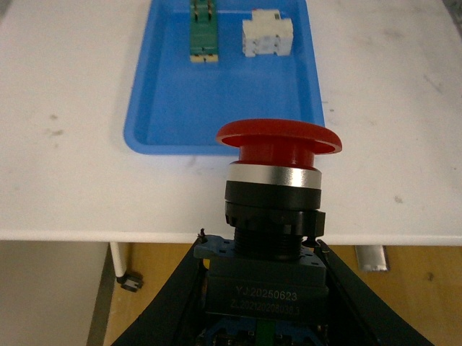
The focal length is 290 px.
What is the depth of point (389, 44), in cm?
47.7
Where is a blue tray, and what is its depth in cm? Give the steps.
Position in the image: (224, 109)
Edges: (134, 77), (317, 77)
Size in pixels = 317 - 134 = 183 px
Physical size ≈ 25.9 cm
Depth = focal length × physical size / size in pixels = 290 × 25.9 / 183 = 41.0 cm
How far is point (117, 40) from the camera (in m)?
0.485
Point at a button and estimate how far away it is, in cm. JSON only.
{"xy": [278, 174], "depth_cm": 7.7}
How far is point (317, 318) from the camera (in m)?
0.072
